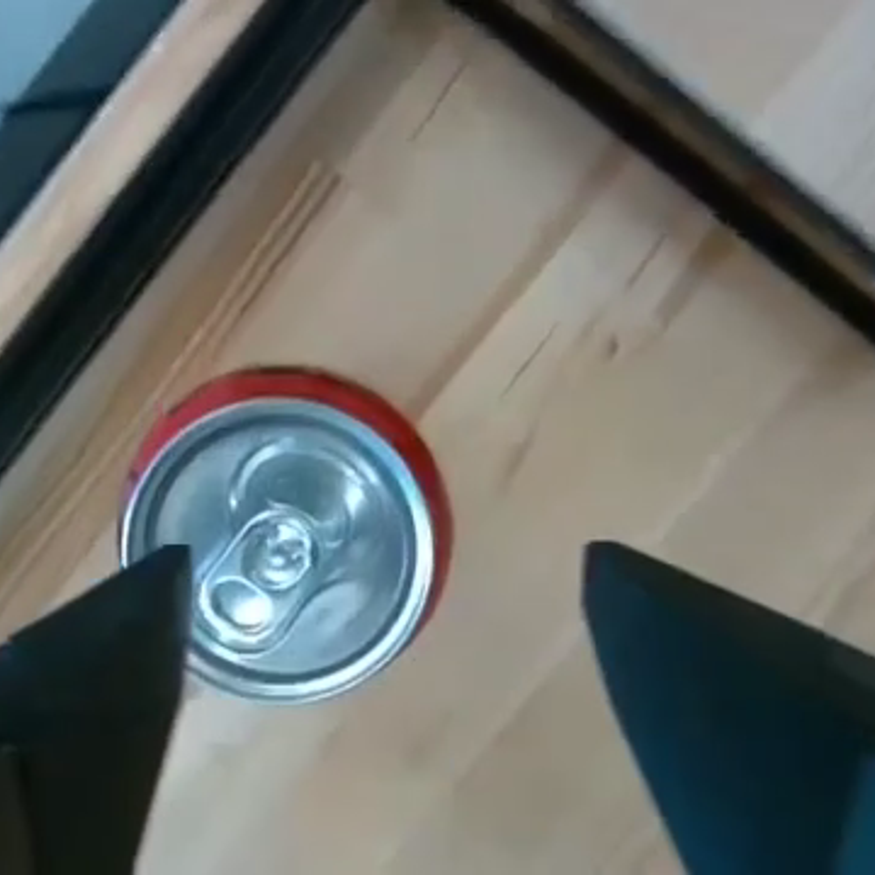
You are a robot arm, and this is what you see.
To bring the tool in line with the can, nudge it left.
